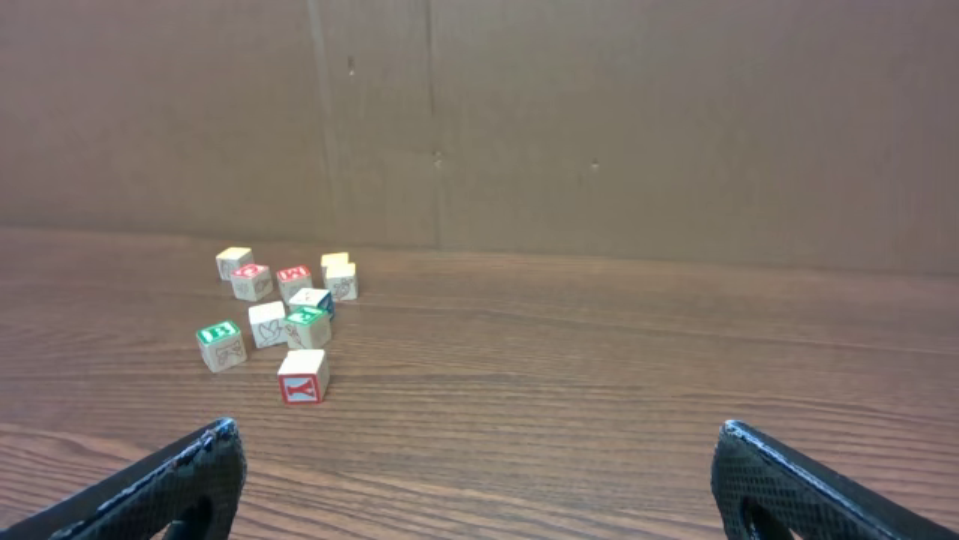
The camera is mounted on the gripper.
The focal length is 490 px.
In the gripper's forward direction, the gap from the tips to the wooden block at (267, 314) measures 12.5in.
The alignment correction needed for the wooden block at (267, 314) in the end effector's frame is 7.7in left and 6.1in down.
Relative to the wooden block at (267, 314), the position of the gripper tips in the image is lower.
